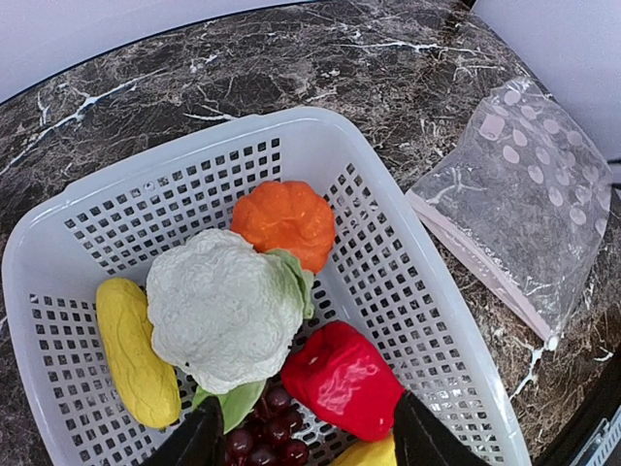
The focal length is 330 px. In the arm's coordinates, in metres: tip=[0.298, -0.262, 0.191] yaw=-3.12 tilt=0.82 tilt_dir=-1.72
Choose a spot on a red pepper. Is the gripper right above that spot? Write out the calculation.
Red pepper: at (340, 376)
Where the gripper would land: (271, 382)
Offset right in the image ≈ 0.038 m
Offset up in the image ≈ 0.006 m
Image right, in the arm's axes = (cos(yaw), sin(yaw)) = (cos(-3.12), sin(-3.12)) = (-1.000, -0.022)
Image up, in the arm's axes = (-sin(yaw), cos(yaw)) = (0.022, -1.000)
Move = offset right × image right + offset up × image up = 0.038 × (-1.000, -0.022) + 0.006 × (0.022, -1.000) = (-0.038, -0.007) m
New position = tip + move = (0.298, -0.262) + (-0.038, -0.007) = (0.260, -0.269) m
Distance to move = √((-0.038)² + (-0.007)²) = 0.039 m
Lined up (within 0.02 m)? 0.039 ≥ 0.02, so no
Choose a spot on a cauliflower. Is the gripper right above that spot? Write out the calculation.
Cauliflower: at (229, 305)
Where the gripper would land: (271, 382)
Offset right in the image ≈ -0.030 m
Offset up in the image ≈ 0.046 m
Image right, in the arm's axes = (cos(yaw), sin(yaw)) = (cos(-3.12), sin(-3.12)) = (-1.000, -0.022)
Image up, in the arm's axes = (-sin(yaw), cos(yaw)) = (0.022, -1.000)
Move = offset right × image right + offset up × image up = -0.030 × (-1.000, -0.022) + 0.046 × (0.022, -1.000) = (0.031, -0.045) m
New position = tip + move = (0.298, -0.262) + (0.031, -0.045) = (0.329, -0.307) m
Distance to move = √(0.031² + (-0.045)²) = 0.055 m
Lined up (within 0.02 m)? 0.055 ≥ 0.02, so no
